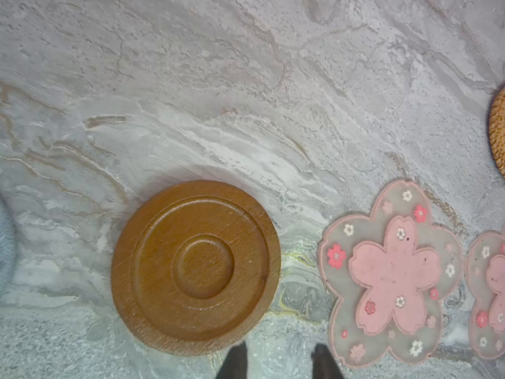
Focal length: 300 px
> the depth at the brown disc seen at column 195, row 274?
roughly 20.5 centimeters
> What would you say the width of the brown disc seen at column 195, row 274 is?
roughly 10.9 centimeters
